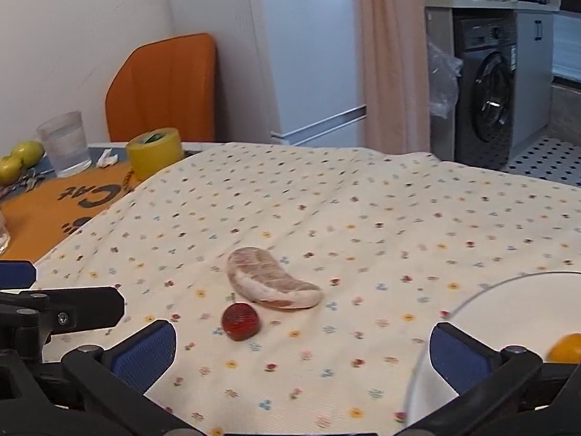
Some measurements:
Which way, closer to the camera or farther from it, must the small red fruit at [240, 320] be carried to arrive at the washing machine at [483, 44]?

farther

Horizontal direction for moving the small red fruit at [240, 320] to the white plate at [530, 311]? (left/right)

right

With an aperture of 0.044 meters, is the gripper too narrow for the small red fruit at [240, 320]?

No

